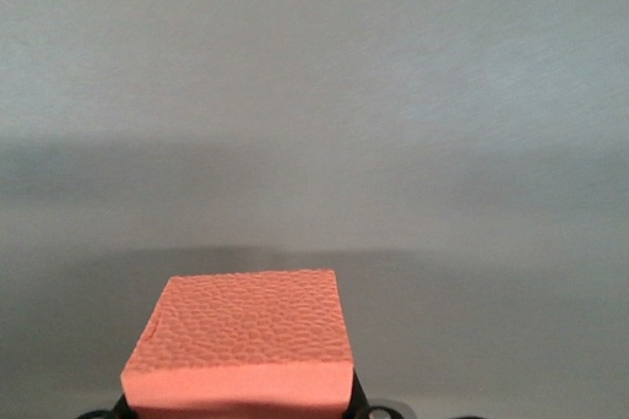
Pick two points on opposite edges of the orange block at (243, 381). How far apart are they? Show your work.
Actual span ≈ 5.8 cm
Edge pixels: (121, 381), (352, 381)
Span in pixels = 352 - 121 = 231 px
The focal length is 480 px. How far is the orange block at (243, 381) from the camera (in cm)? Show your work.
Depth = focal length × actual span / span in pixels = 480 × 5.8 / 231 = 12.1 cm
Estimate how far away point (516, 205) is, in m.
0.224
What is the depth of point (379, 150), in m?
0.223
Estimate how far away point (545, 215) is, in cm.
22.4
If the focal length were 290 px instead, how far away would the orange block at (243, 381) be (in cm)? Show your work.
Depth = focal length × actual span / span in pixels = 290 × 5.8 / 231 = 7.3 cm
